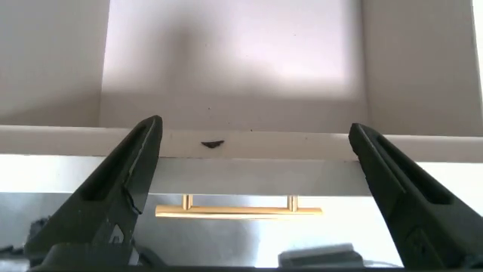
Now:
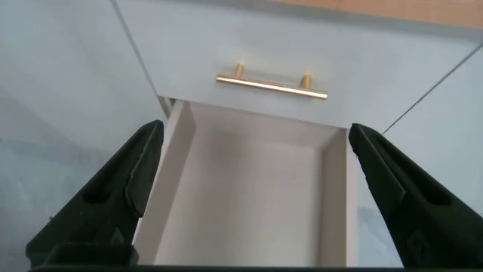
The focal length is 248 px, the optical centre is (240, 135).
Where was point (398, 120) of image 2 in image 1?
out of view
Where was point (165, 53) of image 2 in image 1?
out of view
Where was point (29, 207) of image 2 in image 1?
out of view
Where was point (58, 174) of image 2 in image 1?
out of view
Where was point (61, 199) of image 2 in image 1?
out of view
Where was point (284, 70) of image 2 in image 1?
out of view
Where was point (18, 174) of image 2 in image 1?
out of view
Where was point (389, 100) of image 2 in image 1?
out of view
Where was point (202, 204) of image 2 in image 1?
[154, 99]
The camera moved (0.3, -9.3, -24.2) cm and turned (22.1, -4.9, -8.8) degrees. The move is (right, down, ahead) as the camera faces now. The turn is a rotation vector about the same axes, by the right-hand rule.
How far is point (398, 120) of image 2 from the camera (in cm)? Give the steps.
In image 1: out of view, so can't triangulate
Estimated depth ≈ 35.0 cm
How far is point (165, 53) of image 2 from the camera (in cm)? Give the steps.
In image 1: out of view, so can't triangulate
Estimated depth ≈ 31.7 cm
